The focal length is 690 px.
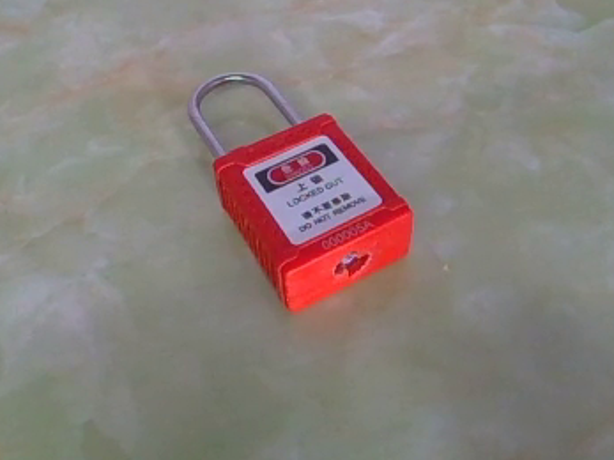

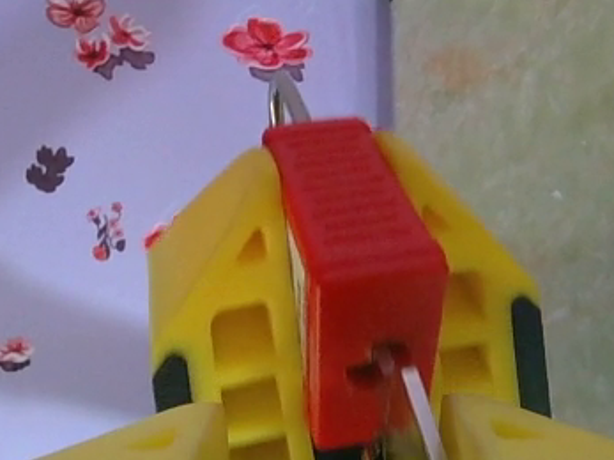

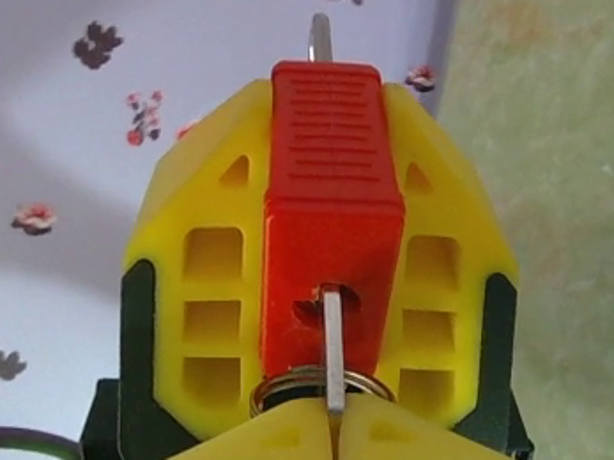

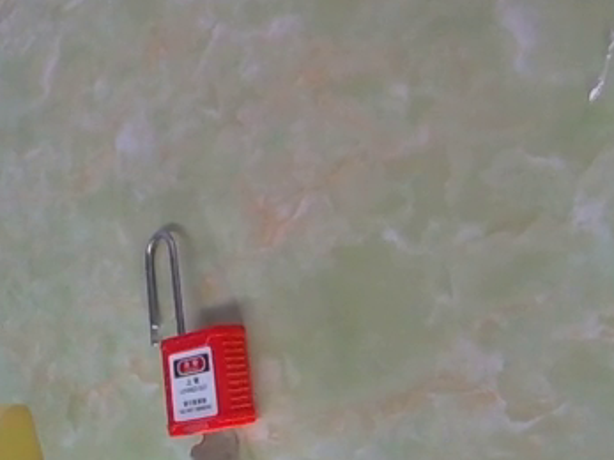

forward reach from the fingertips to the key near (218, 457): 15.8 cm
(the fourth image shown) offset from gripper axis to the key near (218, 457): left by 4.8 cm / down by 18.2 cm
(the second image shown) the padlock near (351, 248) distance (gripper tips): 2.5 cm
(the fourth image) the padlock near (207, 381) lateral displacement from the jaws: left by 5.2 cm
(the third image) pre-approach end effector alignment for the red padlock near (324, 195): left by 0.1 cm / up by 2.7 cm
